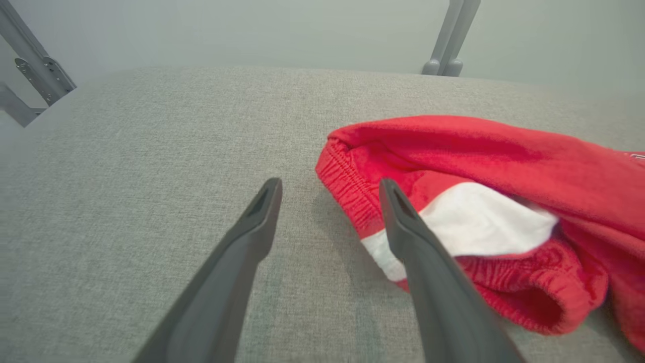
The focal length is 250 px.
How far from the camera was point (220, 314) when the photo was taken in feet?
0.198

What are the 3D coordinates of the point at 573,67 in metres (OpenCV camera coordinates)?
(0.657, -0.279, 0.607)

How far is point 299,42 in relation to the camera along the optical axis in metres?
0.559

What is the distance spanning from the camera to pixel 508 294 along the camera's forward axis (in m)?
0.121

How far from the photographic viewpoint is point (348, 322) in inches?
5.08

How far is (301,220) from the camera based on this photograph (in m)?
0.164

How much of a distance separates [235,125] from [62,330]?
174mm

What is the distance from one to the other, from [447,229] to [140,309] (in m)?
0.162

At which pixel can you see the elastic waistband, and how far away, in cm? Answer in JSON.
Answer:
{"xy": [347, 176], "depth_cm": 12.6}

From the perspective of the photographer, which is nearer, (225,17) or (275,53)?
(225,17)

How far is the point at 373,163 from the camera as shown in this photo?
138mm

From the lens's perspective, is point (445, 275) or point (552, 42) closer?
point (445, 275)

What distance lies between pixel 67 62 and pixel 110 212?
691 millimetres

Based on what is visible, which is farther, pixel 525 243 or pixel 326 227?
pixel 326 227

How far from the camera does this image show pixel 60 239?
153 mm

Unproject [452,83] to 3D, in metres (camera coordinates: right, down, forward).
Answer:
(0.158, -0.109, 0.295)

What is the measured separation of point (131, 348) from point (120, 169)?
13.1 centimetres

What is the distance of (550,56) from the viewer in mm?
588
